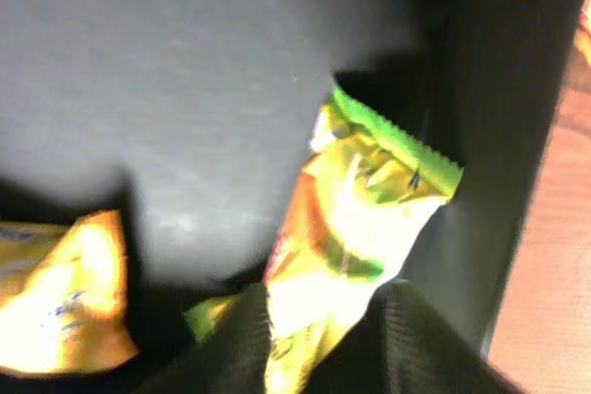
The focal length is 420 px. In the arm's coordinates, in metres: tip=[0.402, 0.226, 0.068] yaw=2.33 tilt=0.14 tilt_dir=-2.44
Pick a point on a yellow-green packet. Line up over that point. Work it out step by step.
Yellow-green packet: pixel (360, 207)
Where the gripper would land: (323, 237)
Error right in the picture: about 0.012 m
Error up in the picture: about 0.011 m
Picture right, in the arm's axes = (cos(yaw), sin(yaw)) = (cos(2.33), sin(2.33)) = (-0.688, 0.725)
Picture up, in the arm's axes = (-sin(yaw), cos(yaw)) = (-0.725, -0.688)
Move = error right * picture right + error up * picture up = 0.012 * (-0.688, 0.725) + 0.011 * (-0.725, -0.688) = (-0.016, 0.001) m
Goal = tip + move = (0.402, 0.226) + (-0.016, 0.001) = (0.386, 0.227) m
Length of the move = sqrt((-0.016)^2 + 0.001^2) = 0.016 m
Lined up before the move (within 0.02 m)? 0.016 < 0.02, so yes
